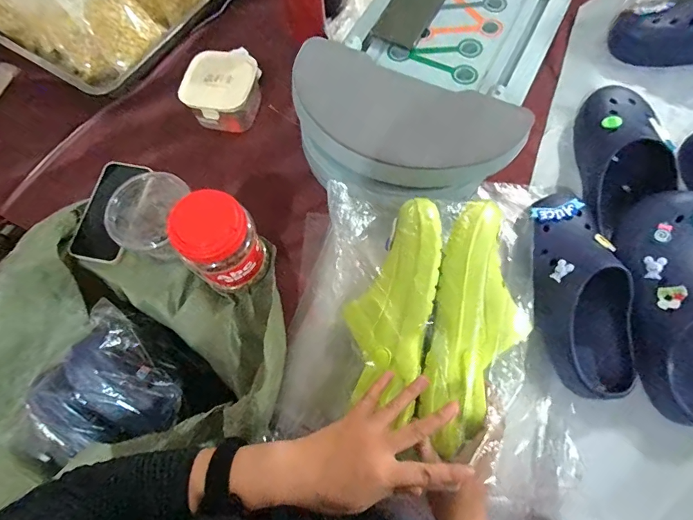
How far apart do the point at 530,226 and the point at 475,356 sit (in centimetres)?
18.4

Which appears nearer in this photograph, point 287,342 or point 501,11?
point 287,342

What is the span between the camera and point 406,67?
611mm

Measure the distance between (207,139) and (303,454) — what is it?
1.720ft

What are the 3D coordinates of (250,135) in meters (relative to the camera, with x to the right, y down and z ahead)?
(-0.158, -0.205, 0.656)

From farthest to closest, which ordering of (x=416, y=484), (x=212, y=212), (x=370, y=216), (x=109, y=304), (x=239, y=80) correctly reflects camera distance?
(x=239, y=80), (x=109, y=304), (x=370, y=216), (x=212, y=212), (x=416, y=484)

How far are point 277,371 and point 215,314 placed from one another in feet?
0.404

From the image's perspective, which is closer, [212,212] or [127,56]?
[212,212]

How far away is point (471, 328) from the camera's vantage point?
415 millimetres

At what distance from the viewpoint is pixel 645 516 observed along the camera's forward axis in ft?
1.396

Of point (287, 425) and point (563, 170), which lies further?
point (563, 170)

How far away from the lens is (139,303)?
555 millimetres

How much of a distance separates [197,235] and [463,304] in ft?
0.998

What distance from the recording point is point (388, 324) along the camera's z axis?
1.399ft

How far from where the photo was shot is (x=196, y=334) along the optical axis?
525mm

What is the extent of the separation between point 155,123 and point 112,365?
1.301 ft

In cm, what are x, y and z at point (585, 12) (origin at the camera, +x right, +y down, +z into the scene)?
(40.4, -41.7, 68.0)

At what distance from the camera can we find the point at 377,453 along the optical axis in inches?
13.60

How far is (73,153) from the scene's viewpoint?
25.20 inches

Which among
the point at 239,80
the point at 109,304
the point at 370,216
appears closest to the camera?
the point at 370,216

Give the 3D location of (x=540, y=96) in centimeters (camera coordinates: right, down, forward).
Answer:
(31.2, -26.2, 64.4)

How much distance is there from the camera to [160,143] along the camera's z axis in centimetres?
66.5

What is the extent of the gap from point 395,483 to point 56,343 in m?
0.552
